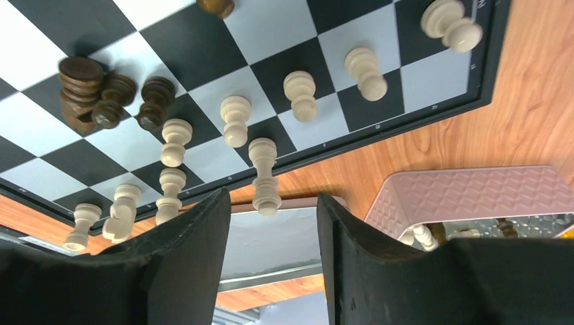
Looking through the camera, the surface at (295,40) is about 0.135 meters away.
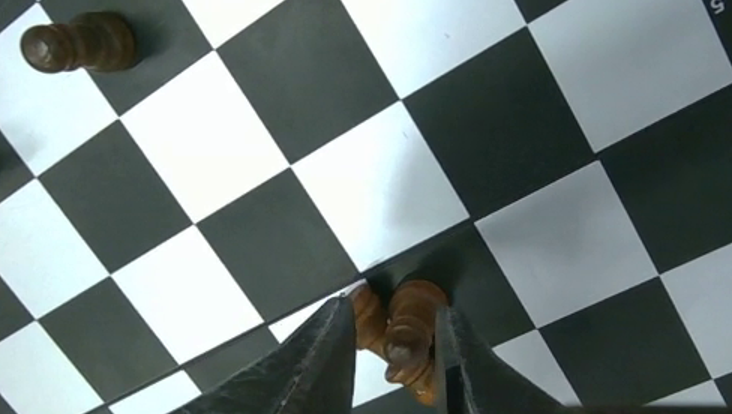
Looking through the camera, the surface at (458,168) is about 0.166 meters away.
